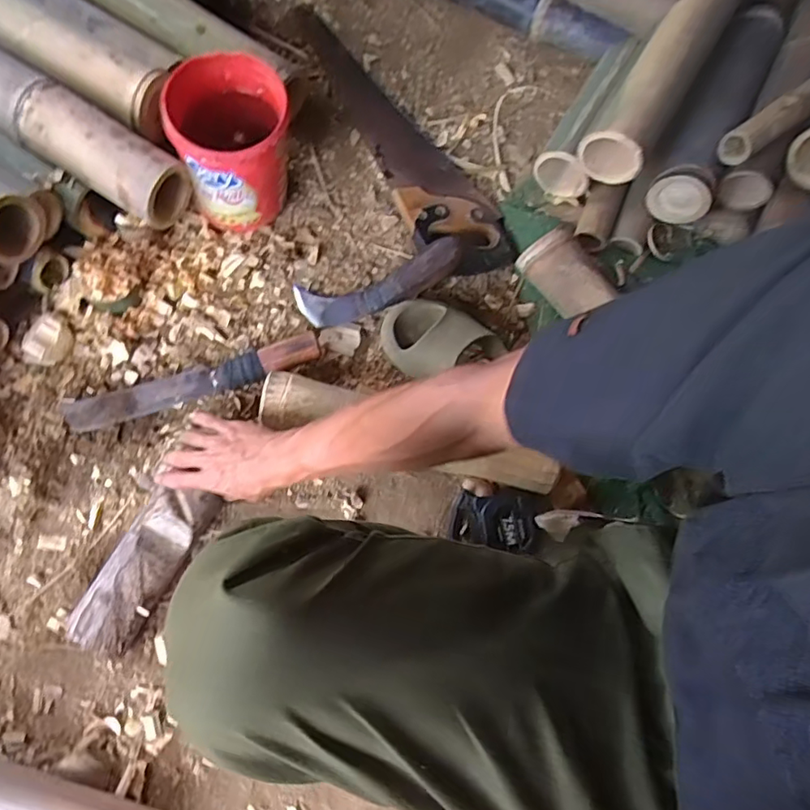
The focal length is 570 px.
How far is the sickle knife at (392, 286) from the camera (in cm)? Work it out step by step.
Edges: (299, 312), (462, 257)
Actual size across the line of sight ≈ 22.4 cm
Apparent size = √((462 - 299)² + (312 - 257)²) = 172 px
Depth = focal length · actual size / apparent size = 570 · 22.4 / 172 = 74.2 cm
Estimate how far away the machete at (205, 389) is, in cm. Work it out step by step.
Edges: (63, 421), (322, 348)
Actual size across the line of sight ≈ 34.2 cm
Apparent size = √((322 - 63)² + (421 - 348)²) = 269 px
Depth = focal length · actual size / apparent size = 570 · 34.2 / 269 = 72.5 cm
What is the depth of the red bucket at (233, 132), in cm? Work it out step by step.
Edges: (225, 52), (225, 231)
Actual size across the line of sight ≈ 22.9 cm
Apparent size = 231 - 52 = 179 px
Depth = focal length · actual size / apparent size = 570 · 22.9 / 179 = 72.9 cm
